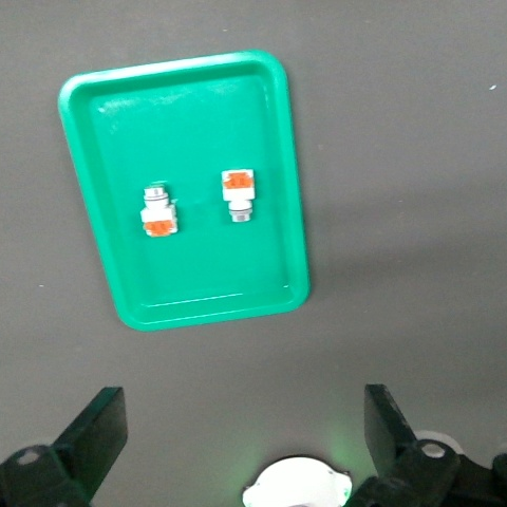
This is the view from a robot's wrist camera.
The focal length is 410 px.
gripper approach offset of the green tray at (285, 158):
34.9 cm
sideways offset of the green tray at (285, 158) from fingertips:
Right: 2.6 cm
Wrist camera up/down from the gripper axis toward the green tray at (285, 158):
Up
